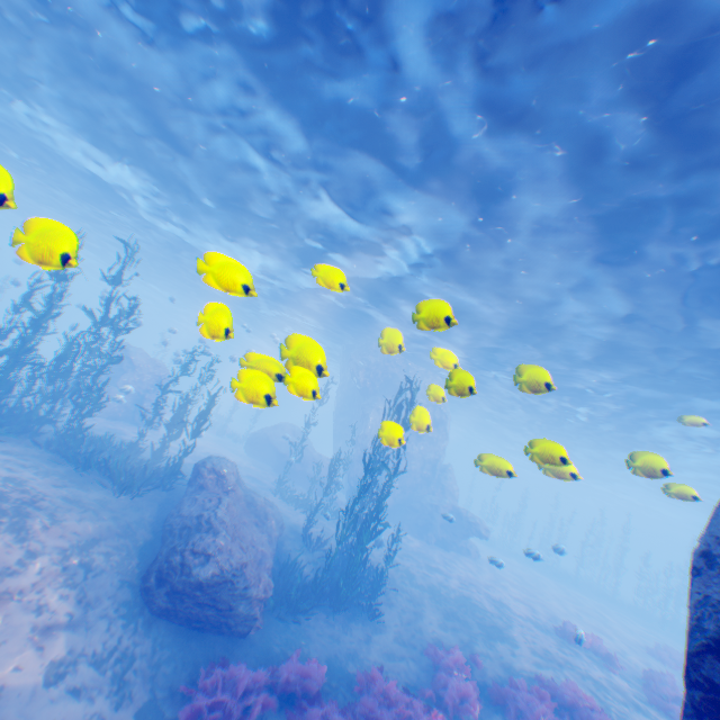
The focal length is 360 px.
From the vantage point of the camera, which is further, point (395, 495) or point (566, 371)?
point (395, 495)

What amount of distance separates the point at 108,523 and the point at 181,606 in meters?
3.20

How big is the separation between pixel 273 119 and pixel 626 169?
10.2 m

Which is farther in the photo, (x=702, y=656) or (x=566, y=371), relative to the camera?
(x=566, y=371)

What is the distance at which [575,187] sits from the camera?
31.7 ft

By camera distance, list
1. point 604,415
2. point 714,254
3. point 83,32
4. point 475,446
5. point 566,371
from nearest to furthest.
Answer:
point 714,254 < point 83,32 < point 566,371 < point 604,415 < point 475,446

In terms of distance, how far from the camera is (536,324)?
1719 cm

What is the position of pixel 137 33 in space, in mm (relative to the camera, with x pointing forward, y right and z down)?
(10586, -6534, -9610)

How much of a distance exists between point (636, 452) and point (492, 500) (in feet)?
130

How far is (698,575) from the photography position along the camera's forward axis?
5.05 meters

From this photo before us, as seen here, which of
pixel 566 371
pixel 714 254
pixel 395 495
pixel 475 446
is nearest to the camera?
pixel 714 254

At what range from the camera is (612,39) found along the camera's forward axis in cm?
659

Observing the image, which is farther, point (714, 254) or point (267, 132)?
point (267, 132)

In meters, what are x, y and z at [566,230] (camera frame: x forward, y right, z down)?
(11.12, 6.38, -4.02)

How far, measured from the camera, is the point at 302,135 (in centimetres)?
1180

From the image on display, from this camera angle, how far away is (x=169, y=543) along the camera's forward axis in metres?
9.98

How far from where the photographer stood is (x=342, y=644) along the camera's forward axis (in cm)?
1122

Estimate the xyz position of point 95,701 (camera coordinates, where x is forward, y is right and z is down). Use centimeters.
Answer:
(670, -493, 635)

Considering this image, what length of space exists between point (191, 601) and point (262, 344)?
48.4 m

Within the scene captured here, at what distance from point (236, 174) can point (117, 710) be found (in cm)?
1692

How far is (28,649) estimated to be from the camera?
6.49m

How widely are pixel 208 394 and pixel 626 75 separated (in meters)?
15.0

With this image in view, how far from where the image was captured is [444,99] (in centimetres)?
883
